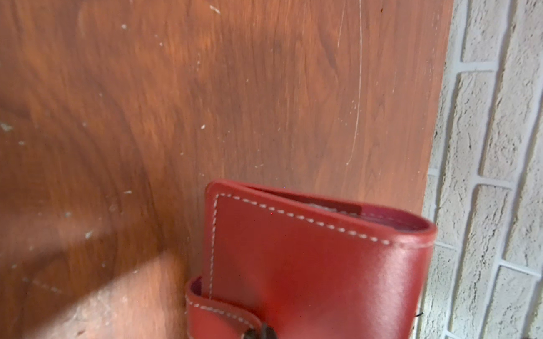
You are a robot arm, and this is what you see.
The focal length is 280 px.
**Determine the distance from the point at (x=537, y=41) to the point at (x=116, y=171). [millimetres] No need to be exact. Just the number.**
485

**What's the z-distance of the point at (x=324, y=157) from the camera (millimetres)? No need to be exact. Just the number.**
194

**Tell me how far into the scene the point at (x=375, y=75) sits, measured from the camera. [millimetres] No need to be exact. Just the number.**
233

**Estimate the real-world distance between the point at (x=375, y=75) and the card holder at pixel (x=314, y=267). [millimetres] No need to be exact. Just the number.**
190

**Seen from the camera, which is farther off, the point at (x=217, y=267) or the point at (x=537, y=41)?**
point at (x=537, y=41)

**Tell me the distance from the viewpoint to the card holder at pixel (x=314, y=267). [millimetres] No need to be exact. Just the number.**
86

**how far between the point at (x=306, y=310) and the point at (x=324, y=157)
[millimetres] No need to be exact. Just the number.**
118

